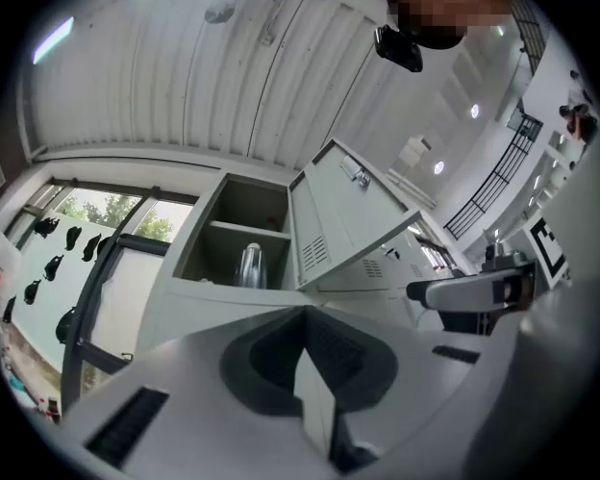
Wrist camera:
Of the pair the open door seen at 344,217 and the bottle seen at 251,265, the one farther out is the bottle.
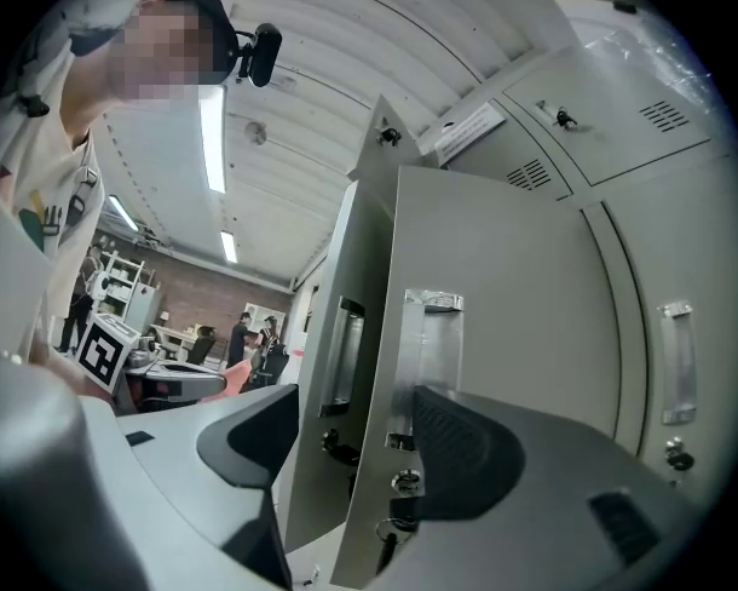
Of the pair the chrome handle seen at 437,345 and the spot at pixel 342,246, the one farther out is the spot at pixel 342,246.
